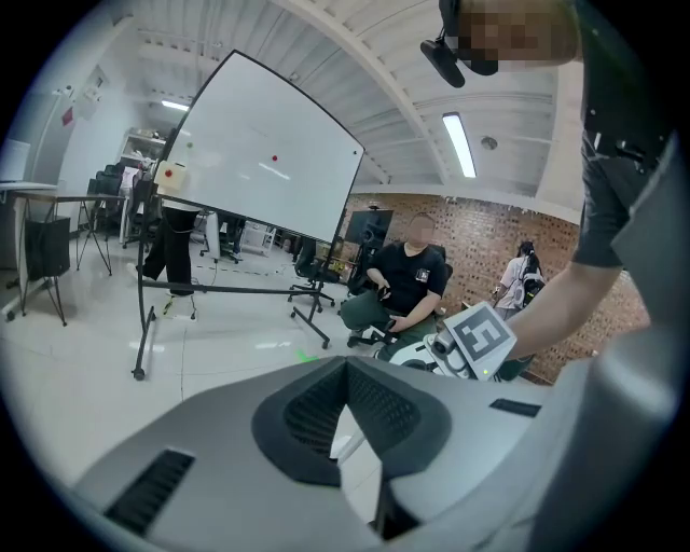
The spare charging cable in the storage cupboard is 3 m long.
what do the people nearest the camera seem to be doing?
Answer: They seem to be handling or testing hand-held gripper devices, though the exact task isn't clear.
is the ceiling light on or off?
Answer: On
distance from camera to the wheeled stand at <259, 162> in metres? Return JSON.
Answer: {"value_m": 0.92}
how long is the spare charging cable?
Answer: The spare charging cable is 3 m long.
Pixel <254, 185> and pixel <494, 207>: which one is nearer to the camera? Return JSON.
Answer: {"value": "pixel <254, 185>"}
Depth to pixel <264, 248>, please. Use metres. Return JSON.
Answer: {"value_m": 5.23}
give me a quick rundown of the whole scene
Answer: Fisheye view of a bright workspace with a white floor, a whiteboard on a rolling frame, desks and office chairs. One person in a dark T-shirt is seated near the middle, another stands close on the right, and others are further back. A brick-patterned wall runs along the right side, and grey gripper parts fill the foreground.
